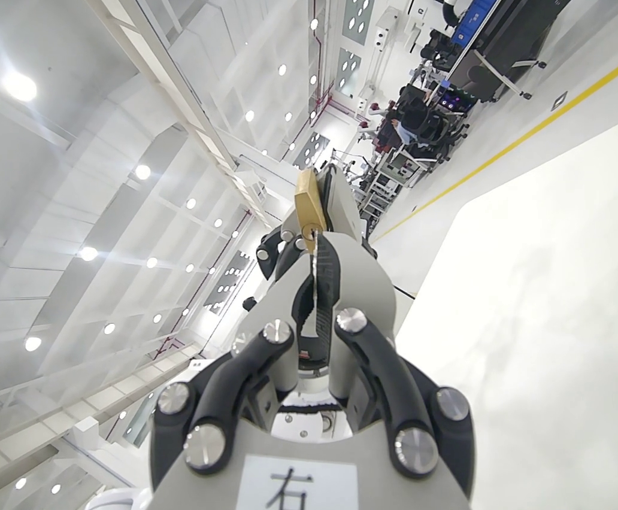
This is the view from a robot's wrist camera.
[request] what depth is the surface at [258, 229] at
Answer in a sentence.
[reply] The surface at [258, 229] is at a depth of 755 cm.
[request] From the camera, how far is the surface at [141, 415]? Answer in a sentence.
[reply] The camera is separated from the surface at [141, 415] by 627 cm.
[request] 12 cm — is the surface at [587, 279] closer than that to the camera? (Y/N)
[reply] N.
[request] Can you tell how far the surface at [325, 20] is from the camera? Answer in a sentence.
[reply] From where the picture was taken, the surface at [325, 20] is about 601 cm away.
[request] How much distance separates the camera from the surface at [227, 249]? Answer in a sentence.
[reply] In this image, the depth of the surface at [227, 249] is roughly 744 cm.
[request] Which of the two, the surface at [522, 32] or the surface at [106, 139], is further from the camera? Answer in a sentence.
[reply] In terms of distance to the camera, between the surface at [522, 32] and the surface at [106, 139] the larger belongs to the surface at [106, 139].
